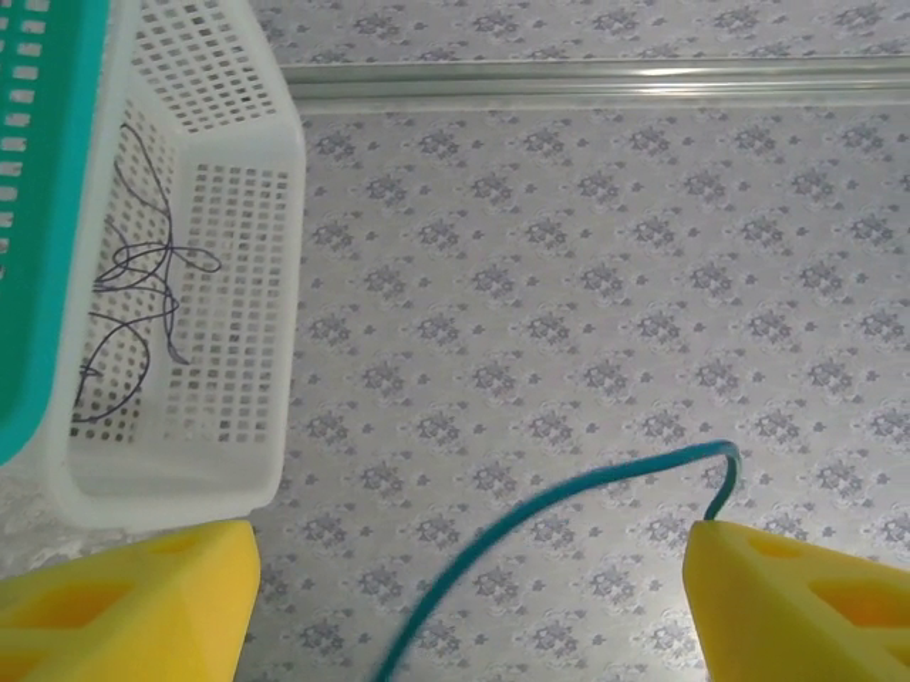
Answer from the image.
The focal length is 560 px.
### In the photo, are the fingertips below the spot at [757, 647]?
no

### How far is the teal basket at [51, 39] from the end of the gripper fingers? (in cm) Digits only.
26.7

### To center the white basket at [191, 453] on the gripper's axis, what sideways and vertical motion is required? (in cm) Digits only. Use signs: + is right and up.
(-21.9, -19.8)

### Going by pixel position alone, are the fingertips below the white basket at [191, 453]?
yes

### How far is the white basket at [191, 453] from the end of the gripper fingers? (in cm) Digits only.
41.1

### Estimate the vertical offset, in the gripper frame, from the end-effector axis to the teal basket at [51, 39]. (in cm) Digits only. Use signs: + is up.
8.6

